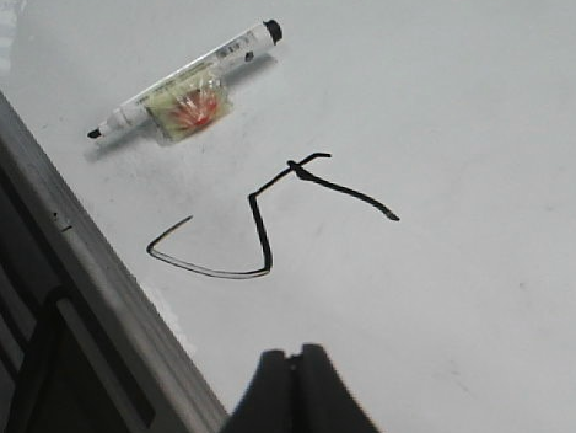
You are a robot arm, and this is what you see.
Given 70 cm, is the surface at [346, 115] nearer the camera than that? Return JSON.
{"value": true}
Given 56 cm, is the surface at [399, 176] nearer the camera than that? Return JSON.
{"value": true}
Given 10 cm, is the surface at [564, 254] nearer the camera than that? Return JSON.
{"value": false}
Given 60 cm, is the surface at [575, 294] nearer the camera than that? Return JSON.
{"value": true}
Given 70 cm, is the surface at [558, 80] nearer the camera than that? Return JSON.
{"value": true}
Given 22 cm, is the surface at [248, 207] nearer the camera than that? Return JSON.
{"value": false}
